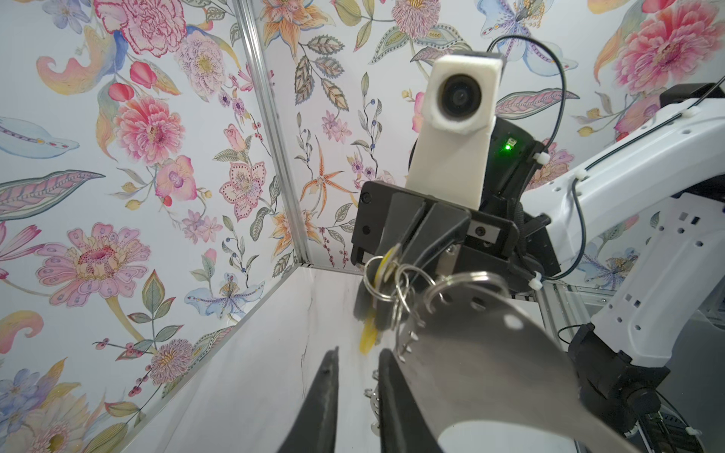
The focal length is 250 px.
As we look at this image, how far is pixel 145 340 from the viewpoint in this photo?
535 mm

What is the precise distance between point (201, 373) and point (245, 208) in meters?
0.40

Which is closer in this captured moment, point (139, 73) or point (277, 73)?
point (139, 73)

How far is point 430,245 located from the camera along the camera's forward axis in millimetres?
120

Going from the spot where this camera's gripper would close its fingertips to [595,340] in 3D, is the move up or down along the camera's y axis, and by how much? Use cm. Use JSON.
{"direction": "down", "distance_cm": 10.5}

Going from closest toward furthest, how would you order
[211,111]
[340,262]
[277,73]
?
[211,111], [277,73], [340,262]

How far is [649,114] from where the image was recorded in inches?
18.44

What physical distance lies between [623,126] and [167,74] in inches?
36.61

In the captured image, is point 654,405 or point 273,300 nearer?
point 654,405

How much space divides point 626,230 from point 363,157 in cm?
62.6

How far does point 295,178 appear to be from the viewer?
0.86 metres

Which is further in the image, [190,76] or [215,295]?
[215,295]

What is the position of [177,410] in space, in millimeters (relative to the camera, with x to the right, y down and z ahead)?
(-359, 352, 504)

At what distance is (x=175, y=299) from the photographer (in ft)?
1.92

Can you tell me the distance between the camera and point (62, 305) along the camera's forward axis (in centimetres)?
42.4

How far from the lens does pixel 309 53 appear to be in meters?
0.67

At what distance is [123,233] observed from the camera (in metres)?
0.49

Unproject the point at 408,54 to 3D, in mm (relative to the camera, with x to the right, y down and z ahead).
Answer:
(114, -356, 585)

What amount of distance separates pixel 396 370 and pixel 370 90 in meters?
0.67

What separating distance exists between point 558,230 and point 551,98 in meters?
0.42

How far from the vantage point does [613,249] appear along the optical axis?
1.893 ft

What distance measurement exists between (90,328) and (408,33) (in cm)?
83.1

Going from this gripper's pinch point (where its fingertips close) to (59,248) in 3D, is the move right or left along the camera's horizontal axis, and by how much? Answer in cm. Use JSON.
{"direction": "left", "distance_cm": 49.1}

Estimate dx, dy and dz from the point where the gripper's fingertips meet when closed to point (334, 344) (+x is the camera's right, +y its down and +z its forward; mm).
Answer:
(-54, 218, 493)

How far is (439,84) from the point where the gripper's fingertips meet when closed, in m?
0.13

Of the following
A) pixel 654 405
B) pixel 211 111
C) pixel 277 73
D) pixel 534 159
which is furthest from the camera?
pixel 277 73

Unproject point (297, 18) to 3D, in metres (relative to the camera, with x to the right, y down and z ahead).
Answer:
(-0.155, -0.481, 0.649)
